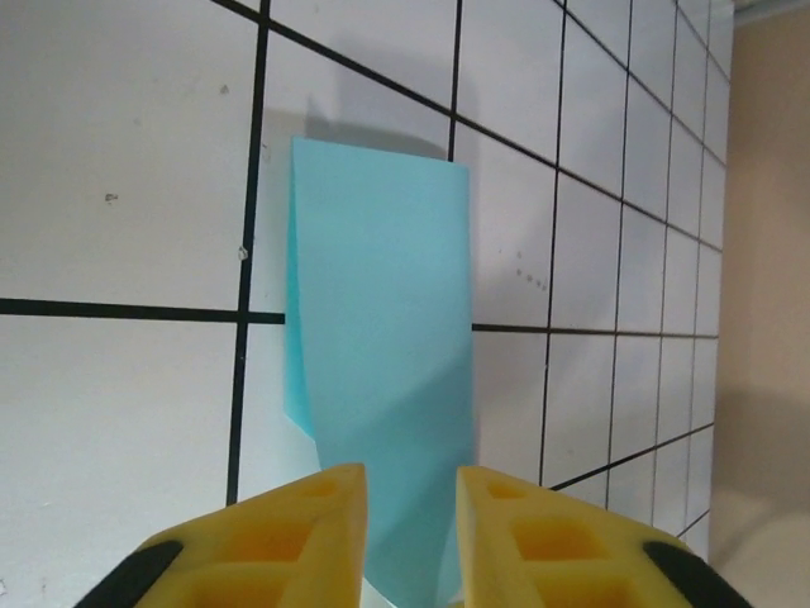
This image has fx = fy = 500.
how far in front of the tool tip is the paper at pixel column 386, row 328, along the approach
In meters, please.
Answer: Estimated 0.111 m.
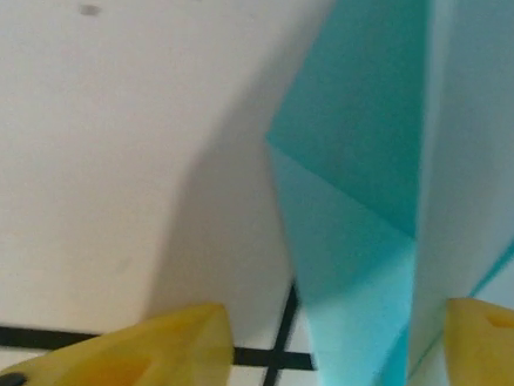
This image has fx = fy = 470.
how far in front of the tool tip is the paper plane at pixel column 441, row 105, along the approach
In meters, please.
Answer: Estimated 0.042 m.
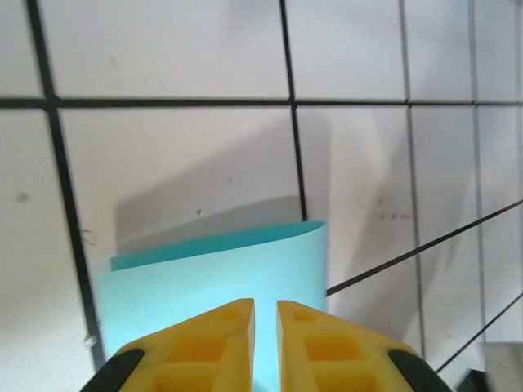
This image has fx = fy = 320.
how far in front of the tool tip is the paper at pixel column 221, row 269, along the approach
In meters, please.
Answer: Estimated 0.039 m.
